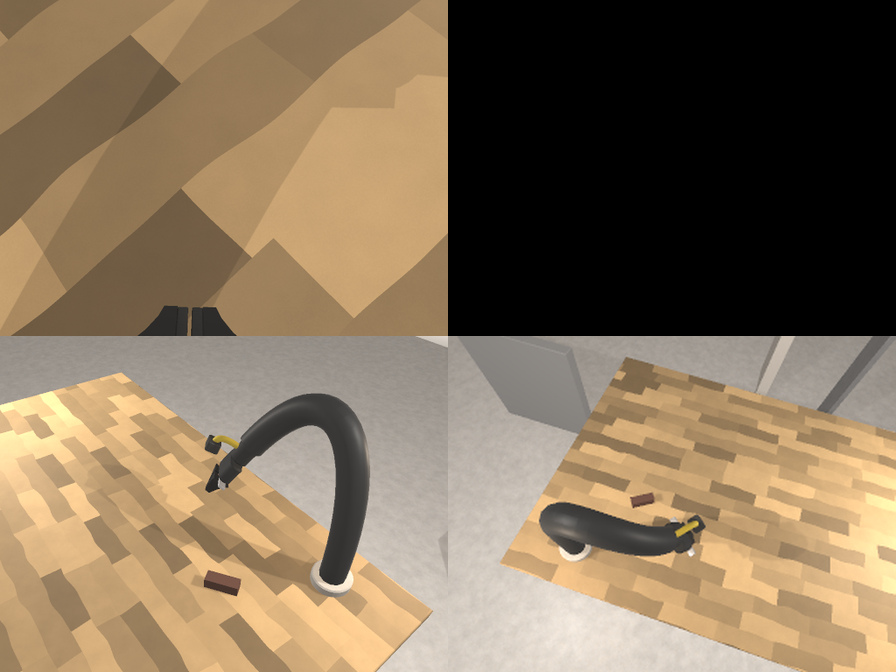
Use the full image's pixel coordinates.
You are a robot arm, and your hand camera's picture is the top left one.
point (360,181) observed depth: 0.221m
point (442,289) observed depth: 0.202m
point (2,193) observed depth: 0.224m
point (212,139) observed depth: 0.232m
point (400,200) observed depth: 0.218m
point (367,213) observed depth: 0.216m
